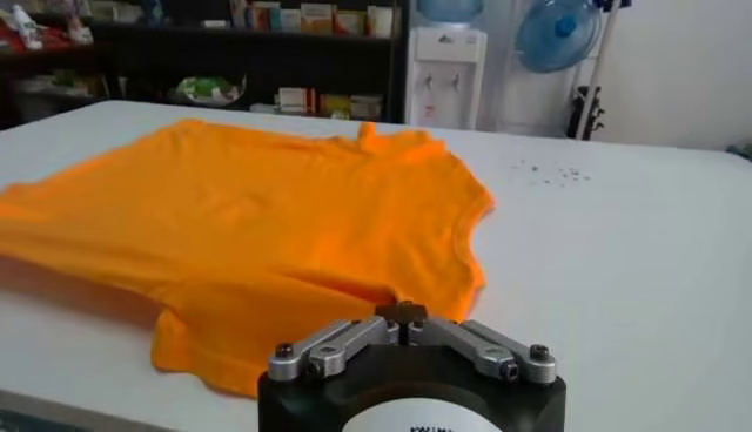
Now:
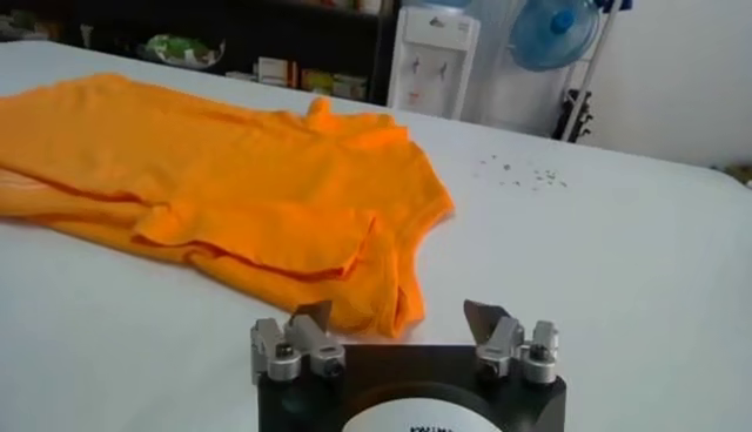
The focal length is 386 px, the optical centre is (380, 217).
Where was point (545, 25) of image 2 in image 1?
[550, 29]
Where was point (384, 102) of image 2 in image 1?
[402, 117]
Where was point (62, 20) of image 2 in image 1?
[103, 74]
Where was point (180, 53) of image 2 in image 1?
[207, 92]
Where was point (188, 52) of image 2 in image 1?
[215, 90]
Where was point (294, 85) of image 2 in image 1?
[313, 110]
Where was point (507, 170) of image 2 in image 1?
[535, 171]
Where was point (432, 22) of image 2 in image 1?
[442, 40]
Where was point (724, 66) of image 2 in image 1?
[732, 48]
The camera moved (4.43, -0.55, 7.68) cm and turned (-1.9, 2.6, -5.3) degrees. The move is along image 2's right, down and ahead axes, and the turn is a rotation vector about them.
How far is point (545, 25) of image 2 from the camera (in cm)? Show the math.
In image 1: (550, 29)
Lens distortion: small
With the camera's turn undone = (550, 29) rotated by (1.9, -2.6, 5.3) degrees = (549, 33)
Parallax in y = 33 − 25 = 8 px, too small to triangulate
Depth ≈ 128.2 cm
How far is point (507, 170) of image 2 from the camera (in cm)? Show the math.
In image 1: (535, 171)
Lens distortion: small
With the camera's turn undone = (535, 171) rotated by (1.9, -2.6, 5.3) degrees = (520, 172)
Parallax in x = 520 − 507 = 13 px
Pixels from centre = 520 − 380 = 140 px
Depth = (focal length × move right − pixels from centre × move ahead) ÷ parallax = (386 × 4.43 − 140 × 7.68) ÷ 13 = (1709.98 − 1075.2) ÷ 13 = 634.78 ÷ 13 = 48.8 cm
